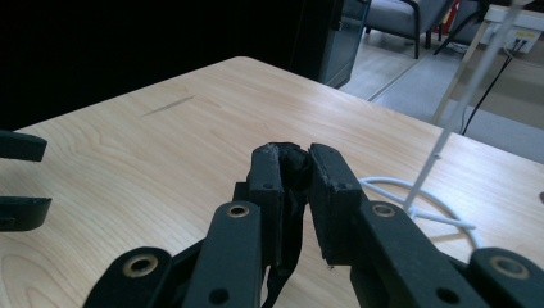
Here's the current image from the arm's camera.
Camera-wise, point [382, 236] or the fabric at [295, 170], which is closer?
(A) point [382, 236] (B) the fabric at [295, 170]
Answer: (A)
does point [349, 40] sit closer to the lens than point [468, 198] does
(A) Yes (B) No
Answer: (B)
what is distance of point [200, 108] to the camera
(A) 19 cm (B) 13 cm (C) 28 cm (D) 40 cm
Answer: (D)
